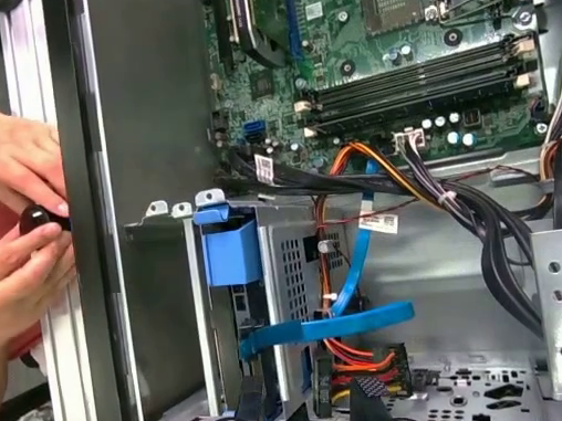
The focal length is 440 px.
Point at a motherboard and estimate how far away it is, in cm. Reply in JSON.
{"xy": [335, 51], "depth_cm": 33.2}
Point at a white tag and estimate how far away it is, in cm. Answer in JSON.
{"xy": [264, 164], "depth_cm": 28.0}
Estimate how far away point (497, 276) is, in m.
0.201
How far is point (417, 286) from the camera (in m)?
0.332
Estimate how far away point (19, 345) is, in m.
0.739
